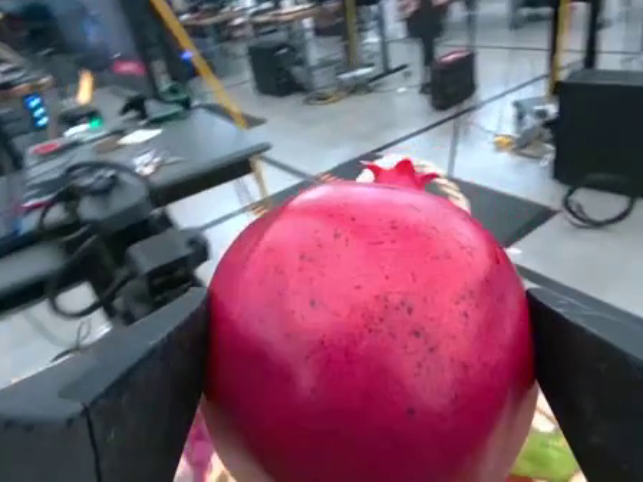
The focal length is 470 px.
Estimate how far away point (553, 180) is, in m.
2.548
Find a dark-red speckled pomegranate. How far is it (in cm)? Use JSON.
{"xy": [368, 330], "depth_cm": 8.2}
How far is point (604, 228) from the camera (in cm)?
209.9
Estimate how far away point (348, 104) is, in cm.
429.2
